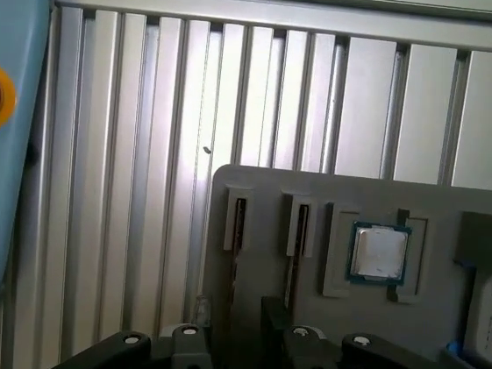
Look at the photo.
A puck slides from the square silver chip at (380, 246) horizontally toward the left border of the image. Will it go over the image's central vertical line?
=> yes
If the image were rotated by four quarter turns, would the square silver chip at (380, 246) sit on the right or left?
=> right
